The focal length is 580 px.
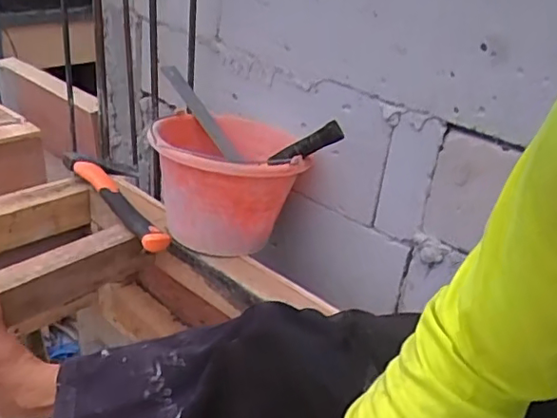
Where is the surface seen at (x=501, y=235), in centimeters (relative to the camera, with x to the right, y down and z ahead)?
(13.1, 1.5, 33.9)

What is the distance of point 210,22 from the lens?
1085 millimetres

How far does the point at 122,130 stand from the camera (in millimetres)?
1356

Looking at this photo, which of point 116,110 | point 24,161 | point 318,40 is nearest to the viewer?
point 318,40

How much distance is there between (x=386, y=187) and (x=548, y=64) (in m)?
0.287

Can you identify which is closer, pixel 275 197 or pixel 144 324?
pixel 275 197

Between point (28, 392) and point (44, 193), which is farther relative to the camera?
point (44, 193)

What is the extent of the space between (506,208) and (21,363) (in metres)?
0.597

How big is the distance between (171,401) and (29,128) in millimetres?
873

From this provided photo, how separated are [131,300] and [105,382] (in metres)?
0.455

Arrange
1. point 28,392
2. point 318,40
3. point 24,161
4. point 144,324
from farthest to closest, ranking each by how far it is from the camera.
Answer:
point 24,161, point 144,324, point 318,40, point 28,392

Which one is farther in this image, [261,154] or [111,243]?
[261,154]

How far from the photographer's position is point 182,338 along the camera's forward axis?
0.611 meters

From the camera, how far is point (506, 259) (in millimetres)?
327

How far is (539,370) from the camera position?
1.177ft

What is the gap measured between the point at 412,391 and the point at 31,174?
1.040 m

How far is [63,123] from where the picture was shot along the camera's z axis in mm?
1401

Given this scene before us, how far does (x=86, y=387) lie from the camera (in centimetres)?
64.5

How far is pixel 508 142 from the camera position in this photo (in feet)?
2.407

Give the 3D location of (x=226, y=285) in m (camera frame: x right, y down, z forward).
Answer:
(-0.076, 0.112, 0.842)

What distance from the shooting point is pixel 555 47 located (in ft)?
2.246

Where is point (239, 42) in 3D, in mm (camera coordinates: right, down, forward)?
(-72, -306, 1056)

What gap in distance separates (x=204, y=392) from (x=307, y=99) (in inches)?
21.42
